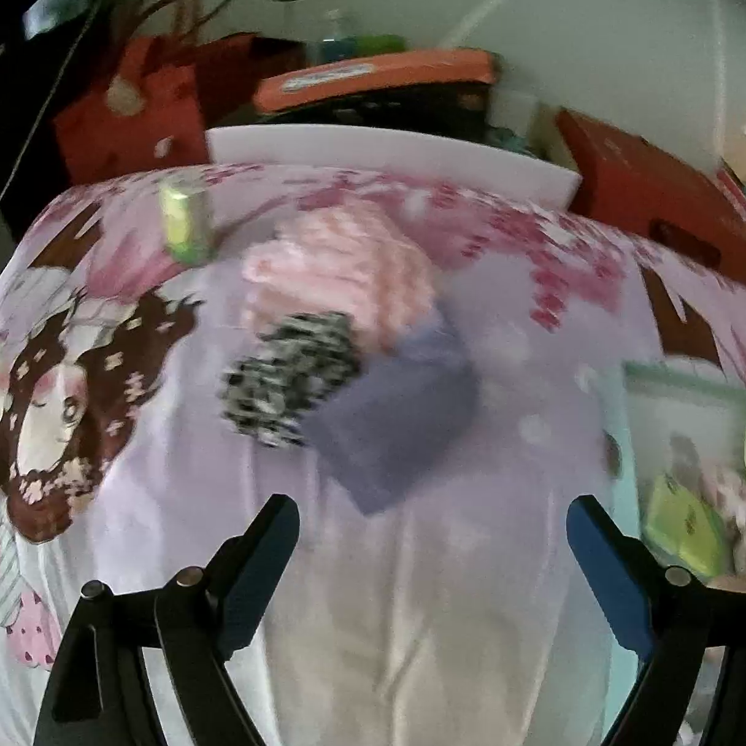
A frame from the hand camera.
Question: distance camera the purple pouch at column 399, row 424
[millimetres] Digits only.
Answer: 159

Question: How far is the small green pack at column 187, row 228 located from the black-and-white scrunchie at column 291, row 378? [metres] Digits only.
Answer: 0.164

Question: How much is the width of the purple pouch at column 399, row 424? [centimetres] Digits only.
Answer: 8.6

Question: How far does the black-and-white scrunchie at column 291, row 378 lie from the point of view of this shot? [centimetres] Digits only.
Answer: 14.9

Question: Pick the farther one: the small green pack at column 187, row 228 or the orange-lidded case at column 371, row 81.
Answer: orange-lidded case

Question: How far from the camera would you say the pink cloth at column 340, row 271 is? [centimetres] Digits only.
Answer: 20.6

